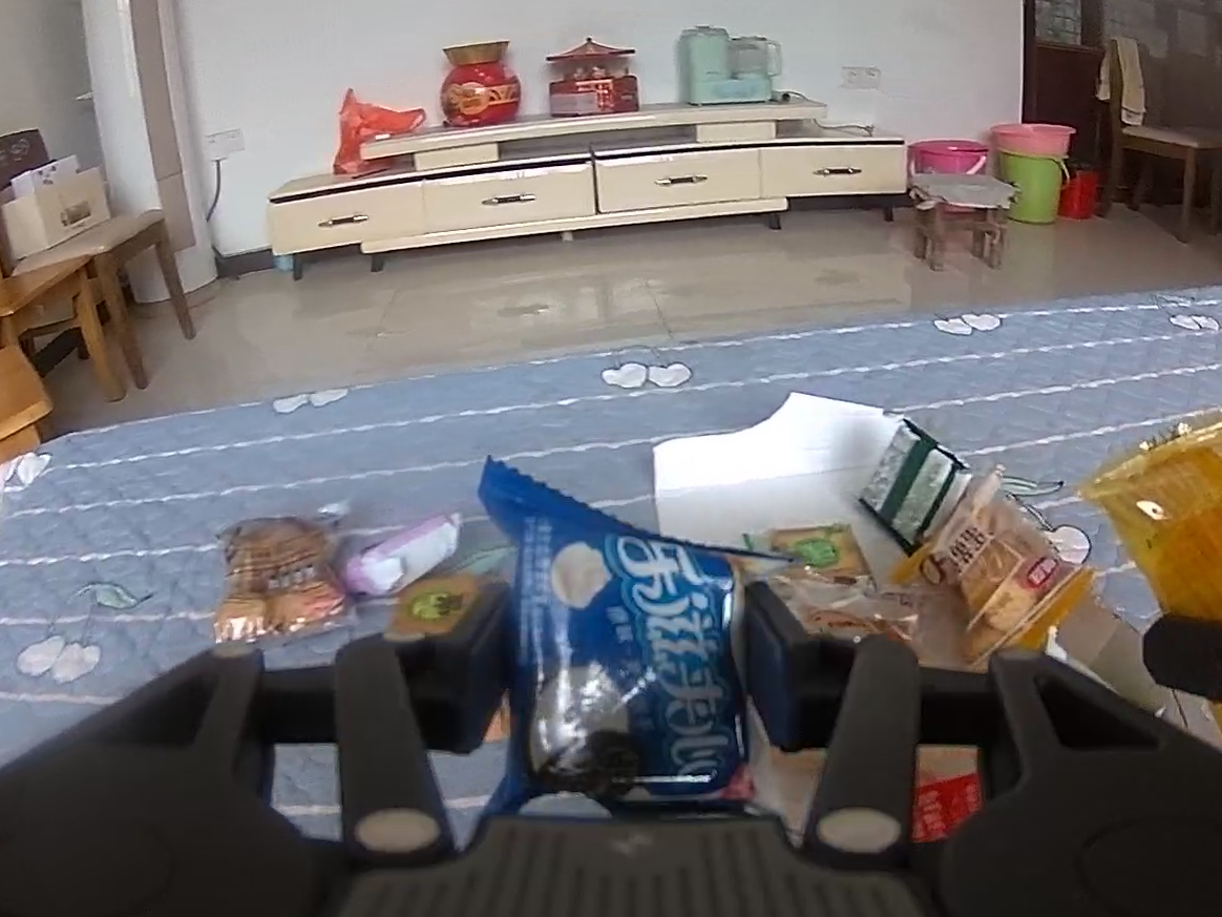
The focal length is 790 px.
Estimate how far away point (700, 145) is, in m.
2.44
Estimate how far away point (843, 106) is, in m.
2.58
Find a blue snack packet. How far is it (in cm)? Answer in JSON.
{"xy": [626, 689], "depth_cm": 11.7}
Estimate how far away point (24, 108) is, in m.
1.71
